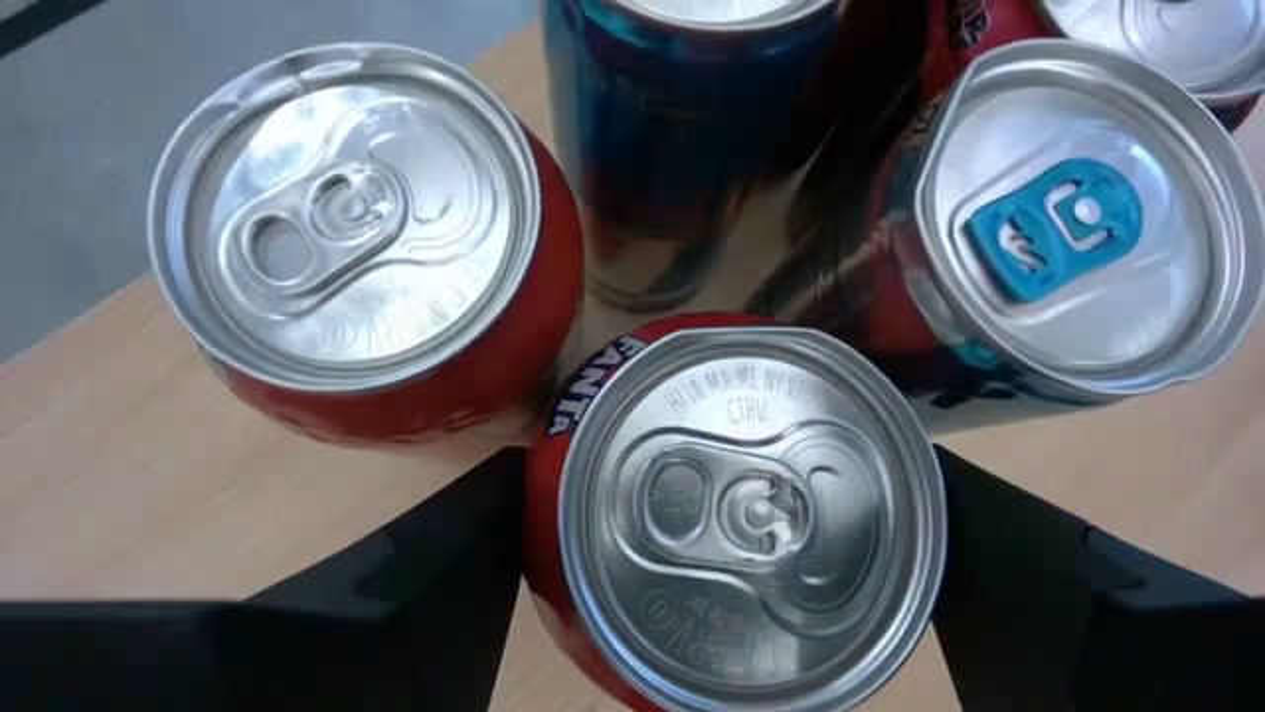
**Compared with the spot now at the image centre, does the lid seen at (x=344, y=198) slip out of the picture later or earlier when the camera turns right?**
Earlier.

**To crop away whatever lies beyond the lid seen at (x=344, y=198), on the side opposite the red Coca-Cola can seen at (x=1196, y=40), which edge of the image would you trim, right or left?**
Left.

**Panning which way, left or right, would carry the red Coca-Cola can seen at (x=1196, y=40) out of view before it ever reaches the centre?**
Left.

